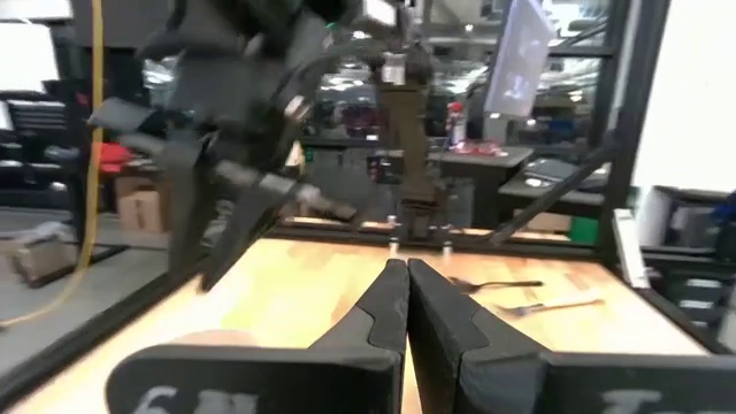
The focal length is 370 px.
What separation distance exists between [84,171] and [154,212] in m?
1.177

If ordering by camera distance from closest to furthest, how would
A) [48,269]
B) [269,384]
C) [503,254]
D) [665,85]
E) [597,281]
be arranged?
1. [269,384]
2. [597,281]
3. [503,254]
4. [48,269]
5. [665,85]

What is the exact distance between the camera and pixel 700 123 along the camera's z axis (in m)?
2.652

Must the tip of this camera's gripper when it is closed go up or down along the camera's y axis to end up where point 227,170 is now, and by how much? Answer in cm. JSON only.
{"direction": "up", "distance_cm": 4.5}

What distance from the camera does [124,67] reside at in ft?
10.505

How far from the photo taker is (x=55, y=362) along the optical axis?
366 millimetres

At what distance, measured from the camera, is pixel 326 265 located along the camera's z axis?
671mm

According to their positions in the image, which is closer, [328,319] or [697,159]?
[328,319]

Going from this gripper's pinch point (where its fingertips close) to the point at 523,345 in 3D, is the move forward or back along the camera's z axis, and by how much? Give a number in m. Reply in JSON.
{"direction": "back", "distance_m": 0.050}

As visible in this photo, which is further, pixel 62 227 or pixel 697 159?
pixel 697 159

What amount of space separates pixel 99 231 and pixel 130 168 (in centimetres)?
148.5

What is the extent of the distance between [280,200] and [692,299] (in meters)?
0.863

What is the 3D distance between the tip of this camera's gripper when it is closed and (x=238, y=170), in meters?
0.169

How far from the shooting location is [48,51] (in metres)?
2.799

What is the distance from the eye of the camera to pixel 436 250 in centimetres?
76.5

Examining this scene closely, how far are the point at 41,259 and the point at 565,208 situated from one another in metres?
2.650

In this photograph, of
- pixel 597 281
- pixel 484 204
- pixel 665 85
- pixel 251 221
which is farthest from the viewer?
pixel 665 85

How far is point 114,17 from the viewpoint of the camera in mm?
3054

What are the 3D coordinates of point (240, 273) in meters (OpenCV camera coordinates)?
(-0.216, 0.104, 0.615)

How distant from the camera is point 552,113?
3429mm

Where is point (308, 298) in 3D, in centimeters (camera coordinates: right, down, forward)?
(-9.2, 12.9, 54.6)

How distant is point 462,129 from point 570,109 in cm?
255.4

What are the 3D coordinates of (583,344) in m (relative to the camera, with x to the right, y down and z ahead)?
(0.265, 0.167, 0.460)

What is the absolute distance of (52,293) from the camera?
78.75 inches

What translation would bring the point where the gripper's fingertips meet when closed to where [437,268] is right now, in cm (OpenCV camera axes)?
(11.0, 8.6, 56.7)

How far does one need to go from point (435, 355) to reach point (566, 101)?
390.8 cm

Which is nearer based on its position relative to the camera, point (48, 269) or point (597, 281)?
point (597, 281)
